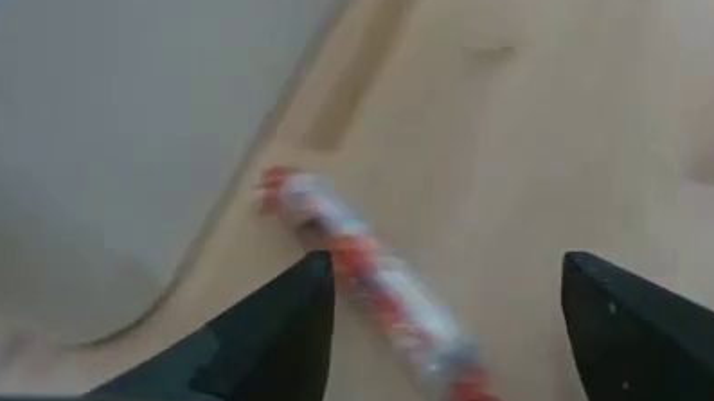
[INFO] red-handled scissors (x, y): no red-handled scissors visible
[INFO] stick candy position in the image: (383, 294)
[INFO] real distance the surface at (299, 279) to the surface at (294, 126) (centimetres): 9.1
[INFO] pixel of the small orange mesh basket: no small orange mesh basket in this image
